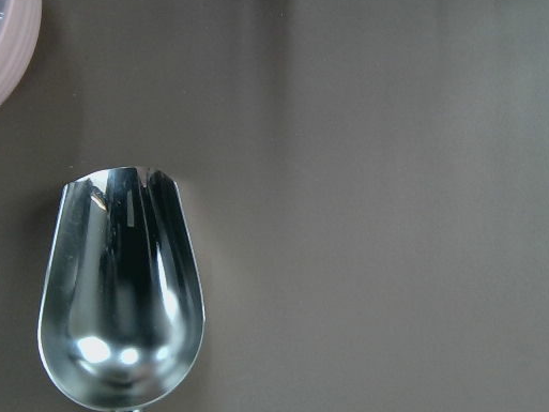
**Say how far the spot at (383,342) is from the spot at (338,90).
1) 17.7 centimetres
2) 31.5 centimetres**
1

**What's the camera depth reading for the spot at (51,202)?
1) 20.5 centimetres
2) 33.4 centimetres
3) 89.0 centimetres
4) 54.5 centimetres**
2

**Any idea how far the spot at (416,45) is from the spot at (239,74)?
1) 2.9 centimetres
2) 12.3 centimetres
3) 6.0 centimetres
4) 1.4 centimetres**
2

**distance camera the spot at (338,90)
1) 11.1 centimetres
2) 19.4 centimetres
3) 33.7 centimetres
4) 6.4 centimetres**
3

